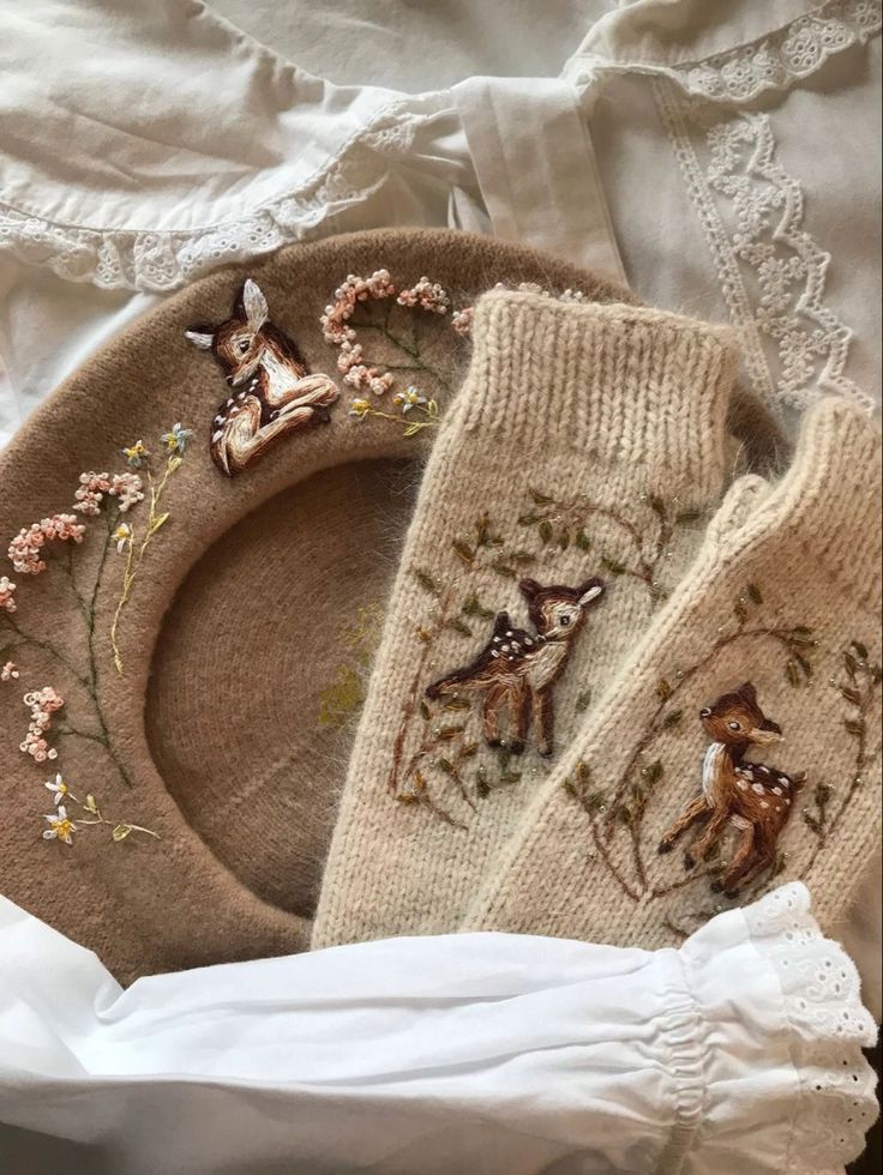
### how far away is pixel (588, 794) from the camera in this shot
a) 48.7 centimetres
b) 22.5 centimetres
a) 48.7 centimetres

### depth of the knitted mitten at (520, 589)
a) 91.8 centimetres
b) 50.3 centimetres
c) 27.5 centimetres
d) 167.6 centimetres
b) 50.3 centimetres

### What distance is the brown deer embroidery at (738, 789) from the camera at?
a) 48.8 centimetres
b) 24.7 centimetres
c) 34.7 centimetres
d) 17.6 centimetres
a) 48.8 centimetres

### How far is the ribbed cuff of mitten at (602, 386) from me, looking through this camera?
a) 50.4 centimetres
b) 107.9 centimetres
a) 50.4 centimetres

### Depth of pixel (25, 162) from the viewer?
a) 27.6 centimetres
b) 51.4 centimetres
b) 51.4 centimetres

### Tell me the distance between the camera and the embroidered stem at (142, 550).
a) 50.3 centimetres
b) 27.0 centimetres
a) 50.3 centimetres

